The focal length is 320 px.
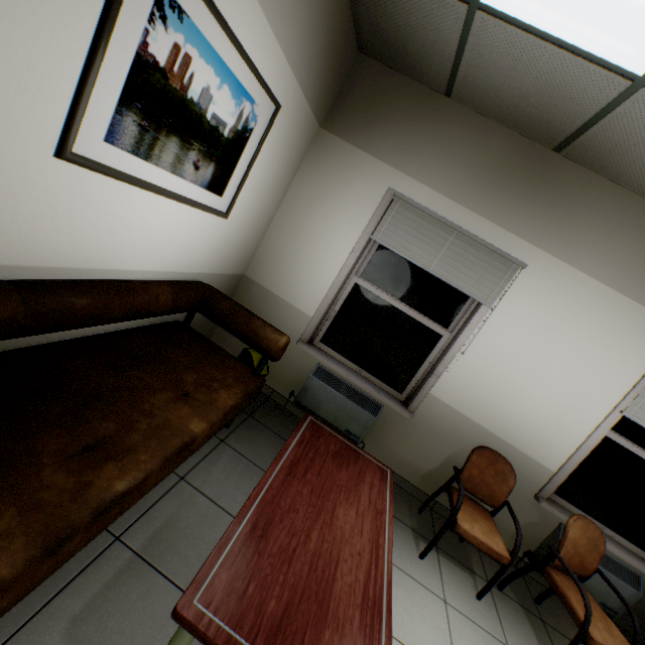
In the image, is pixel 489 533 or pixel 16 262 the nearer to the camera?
pixel 16 262

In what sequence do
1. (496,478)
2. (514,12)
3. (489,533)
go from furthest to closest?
(496,478)
(489,533)
(514,12)

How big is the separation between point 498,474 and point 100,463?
3.01m

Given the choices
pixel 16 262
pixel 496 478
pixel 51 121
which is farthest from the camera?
pixel 496 478

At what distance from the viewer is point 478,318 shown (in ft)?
9.67

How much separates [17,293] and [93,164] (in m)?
0.61

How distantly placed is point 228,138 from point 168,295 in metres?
1.08

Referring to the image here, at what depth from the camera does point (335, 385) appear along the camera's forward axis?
326 cm

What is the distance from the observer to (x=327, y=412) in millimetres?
3271

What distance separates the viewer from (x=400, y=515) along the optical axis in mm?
2916

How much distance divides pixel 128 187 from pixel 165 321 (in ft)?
4.01

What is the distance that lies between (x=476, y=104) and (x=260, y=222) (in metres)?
2.07

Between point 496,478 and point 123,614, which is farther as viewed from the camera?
point 496,478

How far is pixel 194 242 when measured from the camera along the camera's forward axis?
2340 millimetres

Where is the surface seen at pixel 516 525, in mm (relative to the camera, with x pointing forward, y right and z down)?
(2561, 1540, 1612)

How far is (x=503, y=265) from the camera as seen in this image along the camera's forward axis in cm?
283

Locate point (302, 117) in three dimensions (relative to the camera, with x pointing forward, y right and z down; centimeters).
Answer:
(269, -16, -171)

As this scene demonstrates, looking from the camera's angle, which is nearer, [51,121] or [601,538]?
[51,121]

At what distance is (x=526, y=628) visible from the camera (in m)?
2.51

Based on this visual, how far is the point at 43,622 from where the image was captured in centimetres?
122

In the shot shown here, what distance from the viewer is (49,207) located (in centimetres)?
135

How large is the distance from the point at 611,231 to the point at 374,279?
6.51 ft

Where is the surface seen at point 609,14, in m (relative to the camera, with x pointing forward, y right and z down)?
(1.51, 1.34, -1.44)
